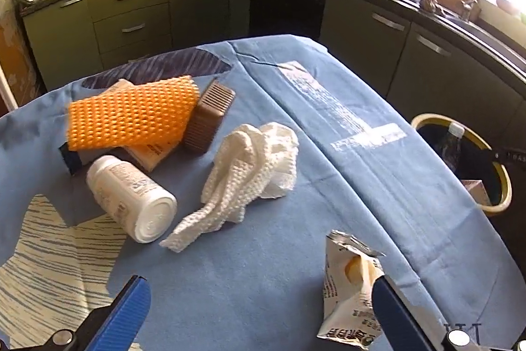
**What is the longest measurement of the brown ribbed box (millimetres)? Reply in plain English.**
Maybe 72 millimeters.

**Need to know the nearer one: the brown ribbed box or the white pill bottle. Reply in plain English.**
The white pill bottle is closer to the camera.

